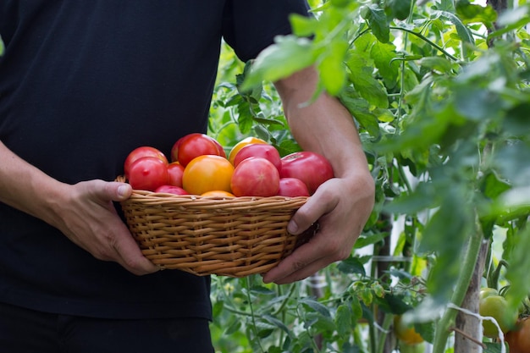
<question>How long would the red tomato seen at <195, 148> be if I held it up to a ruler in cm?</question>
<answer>Approximately 8 centimeters.</answer>
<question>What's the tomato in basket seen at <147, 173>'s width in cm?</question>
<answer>Approximately 6 centimeters.</answer>
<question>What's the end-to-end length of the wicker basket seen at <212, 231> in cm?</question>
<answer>Approximately 27 centimeters.</answer>
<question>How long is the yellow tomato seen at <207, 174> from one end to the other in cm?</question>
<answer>Approximately 8 centimeters.</answer>
